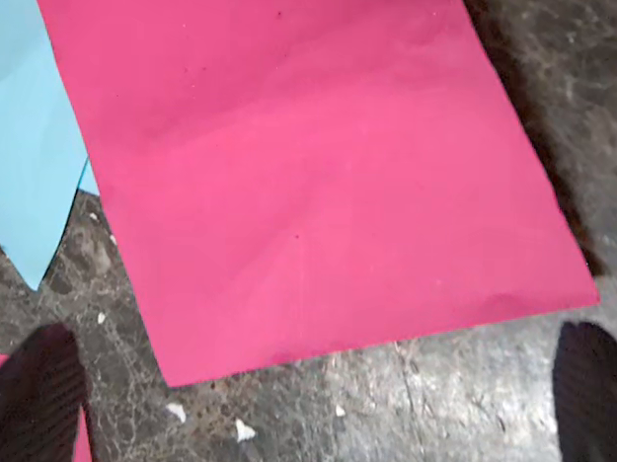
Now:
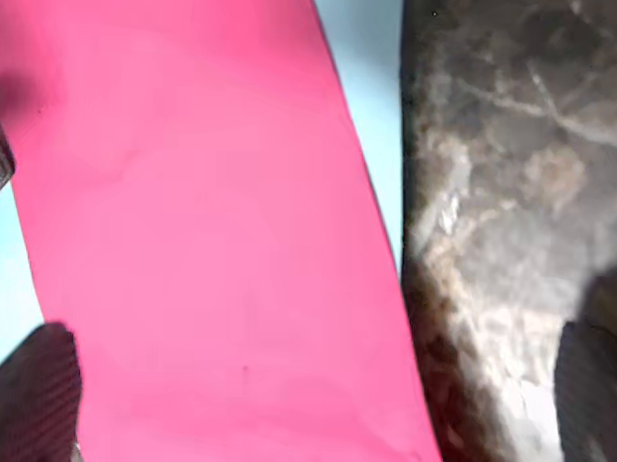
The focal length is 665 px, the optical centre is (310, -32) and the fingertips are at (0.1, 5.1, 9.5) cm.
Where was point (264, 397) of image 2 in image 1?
[295, 24]
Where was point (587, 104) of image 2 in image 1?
out of view
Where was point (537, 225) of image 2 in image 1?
out of view
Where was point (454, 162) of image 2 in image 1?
out of view
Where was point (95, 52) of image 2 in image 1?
out of view
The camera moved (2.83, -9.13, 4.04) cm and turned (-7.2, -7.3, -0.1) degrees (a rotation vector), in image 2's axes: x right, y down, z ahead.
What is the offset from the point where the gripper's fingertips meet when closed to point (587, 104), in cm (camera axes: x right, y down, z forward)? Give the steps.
In image 1: out of view, so can't triangulate
Depth ≈ 9.1 cm
Right of the camera ≈ 3.8 cm
Down from the camera ≈ 1.7 cm
Offset = (right, down, depth) - fingertips = (3.8, 1.7, 9.1) - (0.1, 5.1, 9.5) = (3.7, -3.4, -0.4) cm
Between the fingers? no
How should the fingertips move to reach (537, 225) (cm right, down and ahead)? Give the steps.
In image 1: out of view, so can't triangulate
Depth ≈ 9.8 cm
Right of the camera ≈ 3.3 cm
Down from the camera ≈ 3.5 cm
Offset = (right, down, depth) - fingertips = (3.3, 3.5, 9.8) - (0.1, 5.1, 9.5) = (3.2, -1.6, 0.3) cm
Between the fingers? maybe
